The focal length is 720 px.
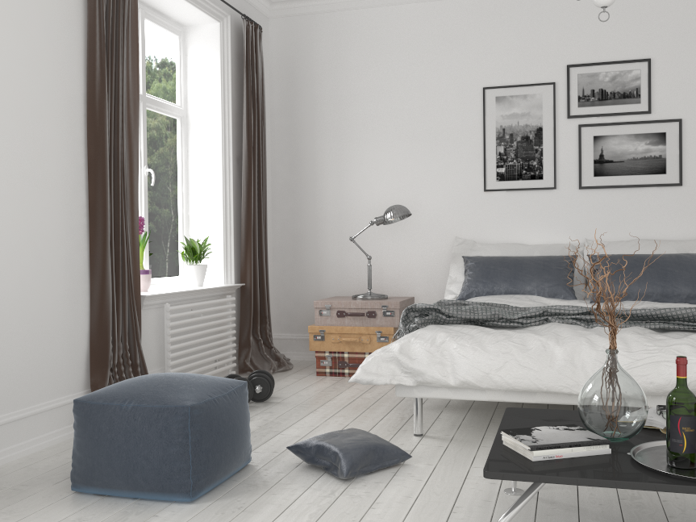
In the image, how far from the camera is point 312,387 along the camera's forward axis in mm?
4818

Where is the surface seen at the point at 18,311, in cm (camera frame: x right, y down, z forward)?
(-150, 23, 330)

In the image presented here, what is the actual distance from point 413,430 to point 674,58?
346cm

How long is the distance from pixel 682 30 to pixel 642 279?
193 cm

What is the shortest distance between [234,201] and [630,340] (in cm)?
318

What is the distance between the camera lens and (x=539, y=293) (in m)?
4.80

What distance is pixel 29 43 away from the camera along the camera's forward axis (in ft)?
11.1

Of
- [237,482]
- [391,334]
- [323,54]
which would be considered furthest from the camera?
[323,54]

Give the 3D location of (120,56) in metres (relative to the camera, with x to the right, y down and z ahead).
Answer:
(-1.24, -1.11, 3.92)

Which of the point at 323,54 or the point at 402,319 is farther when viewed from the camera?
the point at 323,54

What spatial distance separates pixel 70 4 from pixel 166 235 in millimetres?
1889

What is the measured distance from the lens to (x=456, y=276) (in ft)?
17.3

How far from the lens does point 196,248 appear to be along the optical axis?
5.04 m

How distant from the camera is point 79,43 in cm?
372

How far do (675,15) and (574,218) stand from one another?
1622 millimetres

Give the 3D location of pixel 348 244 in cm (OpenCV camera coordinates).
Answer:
(1, -13, 591)

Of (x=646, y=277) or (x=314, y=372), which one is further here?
(x=314, y=372)

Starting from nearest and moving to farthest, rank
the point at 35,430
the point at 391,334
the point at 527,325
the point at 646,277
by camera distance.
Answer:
the point at 35,430 < the point at 527,325 < the point at 646,277 < the point at 391,334

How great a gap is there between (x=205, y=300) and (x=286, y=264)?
1.21 meters

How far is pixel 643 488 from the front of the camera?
6.01 ft

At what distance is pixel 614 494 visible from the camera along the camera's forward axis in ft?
8.66

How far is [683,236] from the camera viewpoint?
16.9 feet

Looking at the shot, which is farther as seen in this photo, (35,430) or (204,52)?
(204,52)
